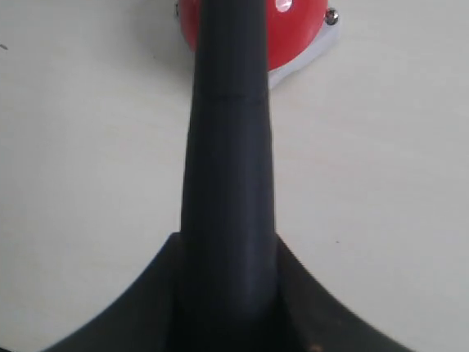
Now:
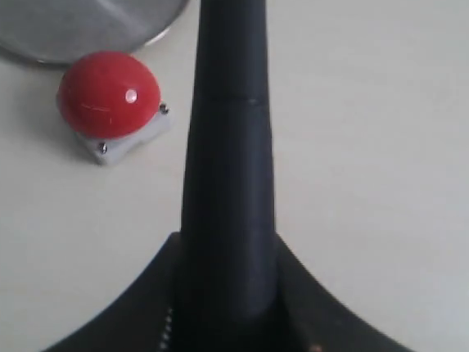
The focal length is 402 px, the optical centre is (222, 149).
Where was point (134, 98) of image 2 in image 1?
[289, 4]
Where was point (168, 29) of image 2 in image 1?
out of view
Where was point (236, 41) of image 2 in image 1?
moved
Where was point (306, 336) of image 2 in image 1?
on the gripper
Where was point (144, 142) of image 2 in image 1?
[297, 68]
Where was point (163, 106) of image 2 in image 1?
[331, 11]
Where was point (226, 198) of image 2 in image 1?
moved
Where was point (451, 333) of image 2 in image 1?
out of view
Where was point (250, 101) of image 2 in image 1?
moved
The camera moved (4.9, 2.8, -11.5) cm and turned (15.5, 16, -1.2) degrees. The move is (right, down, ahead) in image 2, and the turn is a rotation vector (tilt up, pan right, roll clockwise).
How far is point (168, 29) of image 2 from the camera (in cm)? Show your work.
Match in image 1: out of view, so can't triangulate
Depth ≈ 45.6 cm
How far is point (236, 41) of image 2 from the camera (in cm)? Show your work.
Match in image 1: it moved, so can't triangulate
Depth ≈ 9.9 cm
